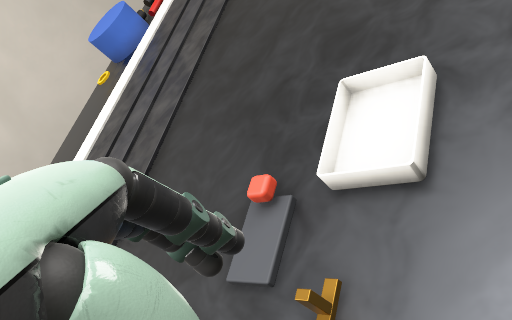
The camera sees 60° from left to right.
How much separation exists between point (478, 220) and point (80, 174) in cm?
32.8

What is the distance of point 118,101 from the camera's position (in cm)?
100.4

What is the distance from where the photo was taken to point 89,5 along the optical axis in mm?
1953

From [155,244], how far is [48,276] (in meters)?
0.100

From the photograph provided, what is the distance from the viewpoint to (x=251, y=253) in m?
0.463

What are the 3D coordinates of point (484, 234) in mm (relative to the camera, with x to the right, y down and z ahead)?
(173, 56, 335)

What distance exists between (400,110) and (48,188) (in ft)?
1.366

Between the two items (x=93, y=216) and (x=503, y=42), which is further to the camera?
(x=503, y=42)

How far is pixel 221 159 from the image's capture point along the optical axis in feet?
2.034

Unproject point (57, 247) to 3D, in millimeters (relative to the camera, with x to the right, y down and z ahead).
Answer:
(-34, 15, 76)

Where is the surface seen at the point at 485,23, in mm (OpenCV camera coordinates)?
(234, -139, 451)

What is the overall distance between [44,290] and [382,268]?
0.342m

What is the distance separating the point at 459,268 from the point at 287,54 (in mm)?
423

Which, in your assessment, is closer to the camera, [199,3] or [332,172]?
[332,172]

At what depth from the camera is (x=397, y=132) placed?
1.441 feet

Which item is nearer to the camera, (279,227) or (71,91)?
(279,227)

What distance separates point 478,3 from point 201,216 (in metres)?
0.452

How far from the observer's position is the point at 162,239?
0.550ft

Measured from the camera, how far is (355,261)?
0.393 m

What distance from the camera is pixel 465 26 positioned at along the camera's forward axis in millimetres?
466

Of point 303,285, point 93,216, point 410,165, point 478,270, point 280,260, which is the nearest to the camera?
point 93,216

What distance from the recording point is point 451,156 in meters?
0.390

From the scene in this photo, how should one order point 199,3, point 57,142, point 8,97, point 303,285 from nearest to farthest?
1. point 303,285
2. point 199,3
3. point 8,97
4. point 57,142
